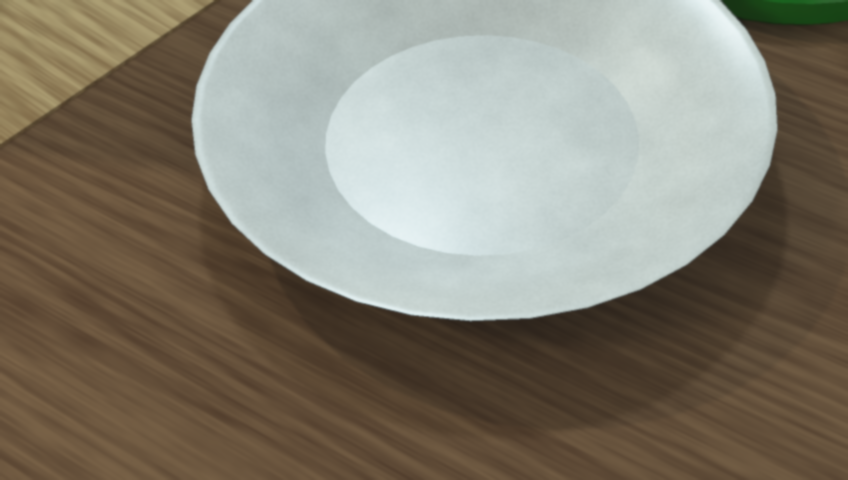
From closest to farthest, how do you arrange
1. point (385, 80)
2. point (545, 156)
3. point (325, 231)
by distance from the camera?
point (325, 231), point (545, 156), point (385, 80)

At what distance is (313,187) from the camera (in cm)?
34.0

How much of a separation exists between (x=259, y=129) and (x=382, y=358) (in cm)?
8.1

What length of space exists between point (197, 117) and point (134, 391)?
8.0cm

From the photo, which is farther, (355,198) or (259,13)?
(259,13)

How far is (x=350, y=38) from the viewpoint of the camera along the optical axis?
37.9 centimetres

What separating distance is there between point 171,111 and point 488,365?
0.135m

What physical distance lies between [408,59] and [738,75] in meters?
0.100

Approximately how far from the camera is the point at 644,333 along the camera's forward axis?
312 mm

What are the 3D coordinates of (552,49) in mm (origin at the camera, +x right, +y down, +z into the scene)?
(40, -59, 380)

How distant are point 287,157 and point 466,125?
5.4 cm

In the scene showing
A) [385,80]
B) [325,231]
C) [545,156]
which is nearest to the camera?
[325,231]

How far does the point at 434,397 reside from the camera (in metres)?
0.302

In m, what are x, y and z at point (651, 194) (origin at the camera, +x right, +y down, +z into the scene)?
(0.062, -0.012, 0.333)

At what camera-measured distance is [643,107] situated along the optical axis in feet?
1.178

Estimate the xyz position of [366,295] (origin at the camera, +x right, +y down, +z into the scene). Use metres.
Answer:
(-0.014, 0.013, 0.295)

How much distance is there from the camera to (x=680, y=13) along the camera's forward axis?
368 millimetres

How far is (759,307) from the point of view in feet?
1.038

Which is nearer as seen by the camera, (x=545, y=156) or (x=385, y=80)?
(x=545, y=156)

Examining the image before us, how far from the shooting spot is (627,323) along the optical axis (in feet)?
1.032

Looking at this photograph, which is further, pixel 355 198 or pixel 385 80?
pixel 385 80

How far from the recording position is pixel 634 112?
36.0cm

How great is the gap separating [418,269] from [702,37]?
0.382 feet
